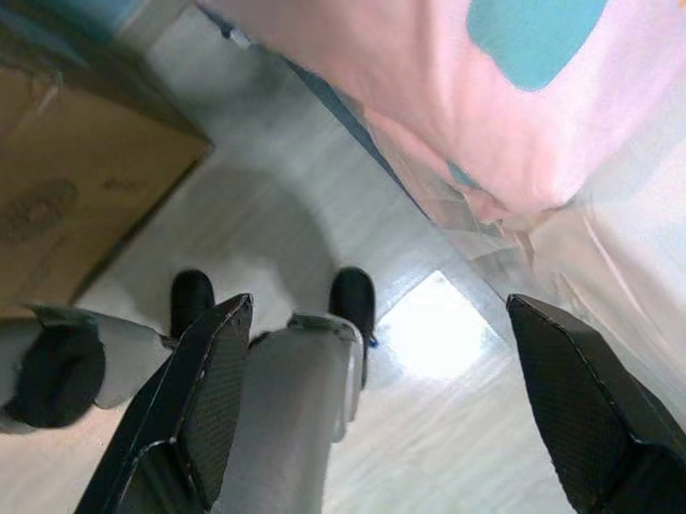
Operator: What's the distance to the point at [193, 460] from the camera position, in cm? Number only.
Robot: 7.2
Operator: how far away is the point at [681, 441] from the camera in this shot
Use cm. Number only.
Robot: 6.6
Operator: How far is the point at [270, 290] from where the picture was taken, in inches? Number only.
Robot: 26.2
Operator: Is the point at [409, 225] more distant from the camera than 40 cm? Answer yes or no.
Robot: yes
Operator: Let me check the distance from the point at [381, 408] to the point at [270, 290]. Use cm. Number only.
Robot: 25.0
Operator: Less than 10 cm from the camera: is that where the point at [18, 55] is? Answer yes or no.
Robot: no
